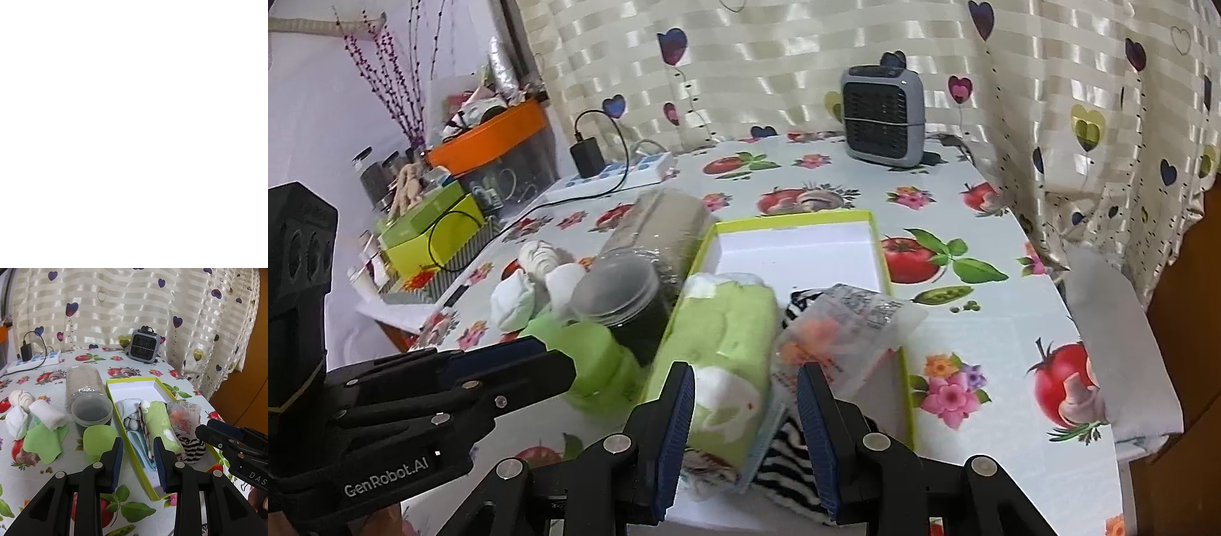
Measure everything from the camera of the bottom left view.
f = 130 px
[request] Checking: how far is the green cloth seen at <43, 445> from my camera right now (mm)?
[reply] About 178 millimetres.
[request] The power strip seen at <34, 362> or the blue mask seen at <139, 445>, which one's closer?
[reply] The blue mask.
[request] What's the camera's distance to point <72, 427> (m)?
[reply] About 0.229 metres.
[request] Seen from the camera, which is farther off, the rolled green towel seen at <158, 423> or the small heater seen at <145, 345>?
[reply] The small heater.
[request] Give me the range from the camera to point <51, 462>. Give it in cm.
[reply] About 16.4 centimetres.
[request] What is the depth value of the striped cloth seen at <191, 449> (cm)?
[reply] About 20.2 centimetres.
